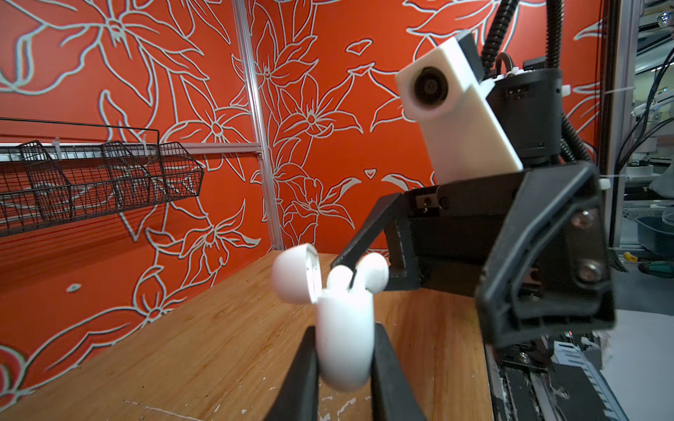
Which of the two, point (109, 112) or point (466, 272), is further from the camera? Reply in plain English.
Point (109, 112), by depth.
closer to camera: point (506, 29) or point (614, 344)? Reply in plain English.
Point (506, 29) sits closer.
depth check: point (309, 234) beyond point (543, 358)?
Yes
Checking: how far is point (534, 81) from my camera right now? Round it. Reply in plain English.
I'd estimate 17 centimetres.
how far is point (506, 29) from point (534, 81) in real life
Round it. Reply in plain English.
Roughly 4 centimetres.
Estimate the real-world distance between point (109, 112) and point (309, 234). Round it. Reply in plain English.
Roughly 66 centimetres.
